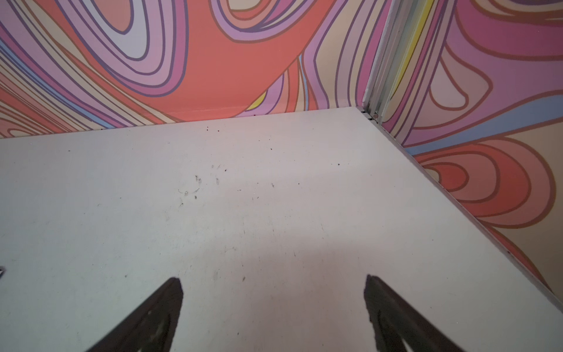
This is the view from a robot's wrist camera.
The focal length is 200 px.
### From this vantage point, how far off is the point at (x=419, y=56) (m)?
0.318 m.

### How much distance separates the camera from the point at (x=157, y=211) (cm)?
23.0 cm.

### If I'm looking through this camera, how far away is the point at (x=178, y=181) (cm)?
26.5 cm.

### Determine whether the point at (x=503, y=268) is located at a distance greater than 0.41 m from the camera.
No.

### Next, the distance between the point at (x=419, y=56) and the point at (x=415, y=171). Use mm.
187 mm.

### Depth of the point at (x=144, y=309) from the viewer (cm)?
7.3 cm.

